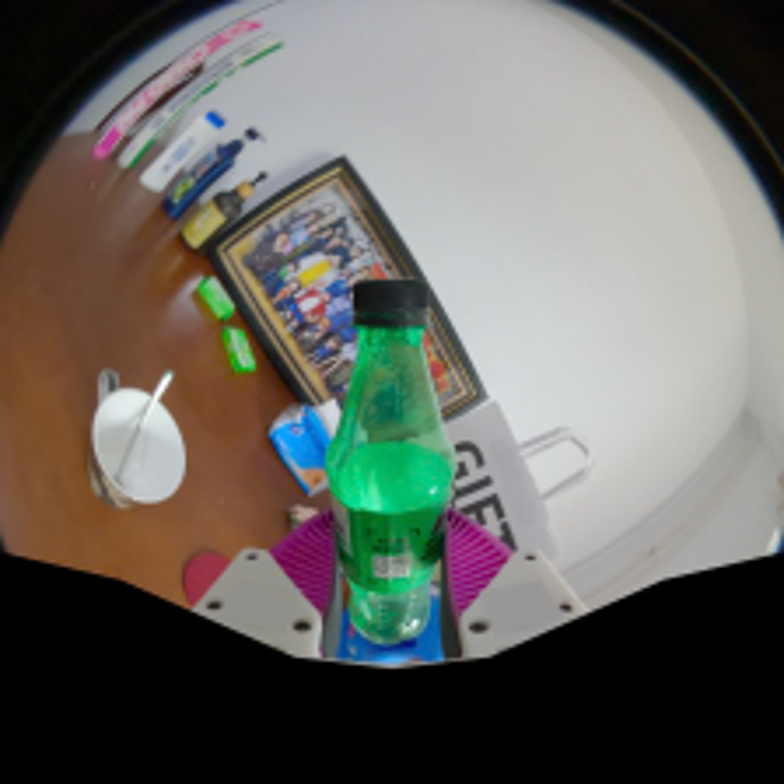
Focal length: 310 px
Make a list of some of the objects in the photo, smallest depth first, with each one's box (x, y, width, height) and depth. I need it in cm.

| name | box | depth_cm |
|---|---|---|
| red round object | [182, 553, 49, 53] | 23.1 |
| dark blue bottle | [164, 140, 81, 80] | 36.9 |
| white gift bag | [444, 399, 148, 157] | 46.4 |
| small green packet | [196, 276, 38, 46] | 46.8 |
| small green packet | [220, 326, 36, 48] | 47.5 |
| blue and white packet | [270, 406, 62, 91] | 48.0 |
| framed group photo | [210, 158, 276, 262] | 55.4 |

